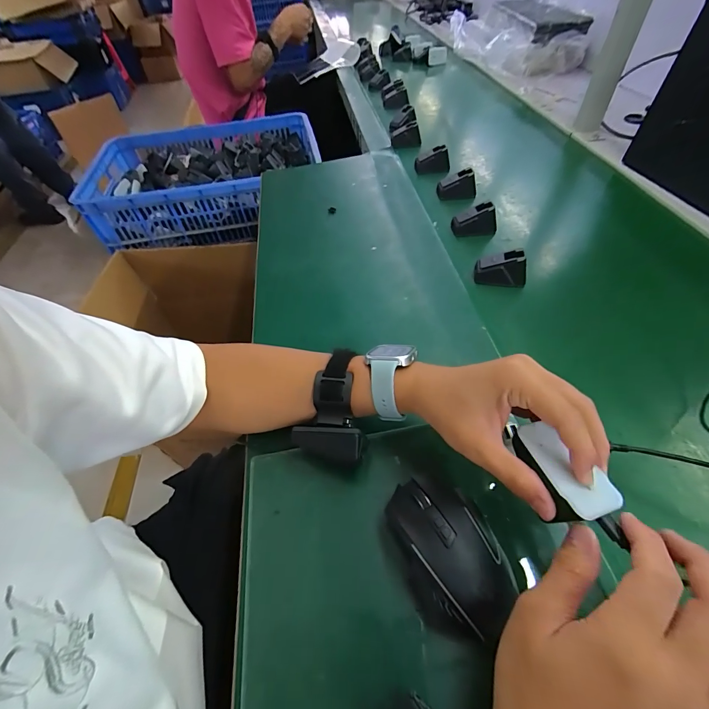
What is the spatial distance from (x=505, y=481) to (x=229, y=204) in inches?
35.17

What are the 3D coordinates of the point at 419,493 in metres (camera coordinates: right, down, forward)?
(0.054, 0.115, 0.287)

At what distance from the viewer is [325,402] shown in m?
0.32

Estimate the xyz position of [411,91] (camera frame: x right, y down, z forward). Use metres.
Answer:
(0.191, -0.880, 1.160)

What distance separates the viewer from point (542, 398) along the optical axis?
0.23 metres

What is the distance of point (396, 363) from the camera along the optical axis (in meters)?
0.30

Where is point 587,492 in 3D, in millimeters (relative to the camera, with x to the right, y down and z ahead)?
(149, 88, 223)

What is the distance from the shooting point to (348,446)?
0.31 meters

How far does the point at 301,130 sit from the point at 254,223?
42.3 cm

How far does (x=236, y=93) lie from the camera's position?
1.20m

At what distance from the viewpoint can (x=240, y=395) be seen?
1.097 feet

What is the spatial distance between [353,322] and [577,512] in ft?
1.03

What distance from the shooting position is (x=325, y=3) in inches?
82.59

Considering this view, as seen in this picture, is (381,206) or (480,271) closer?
(480,271)

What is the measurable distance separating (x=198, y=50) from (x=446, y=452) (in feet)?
4.90

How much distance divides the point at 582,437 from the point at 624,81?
994 millimetres

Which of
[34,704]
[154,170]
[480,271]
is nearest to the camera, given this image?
[34,704]

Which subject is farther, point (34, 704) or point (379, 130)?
point (379, 130)

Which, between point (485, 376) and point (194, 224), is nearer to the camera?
point (485, 376)

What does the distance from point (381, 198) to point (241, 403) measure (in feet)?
1.58

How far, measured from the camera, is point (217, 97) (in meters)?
1.22

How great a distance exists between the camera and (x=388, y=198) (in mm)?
639

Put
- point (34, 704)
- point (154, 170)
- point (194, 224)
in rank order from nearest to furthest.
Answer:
point (34, 704) < point (194, 224) < point (154, 170)
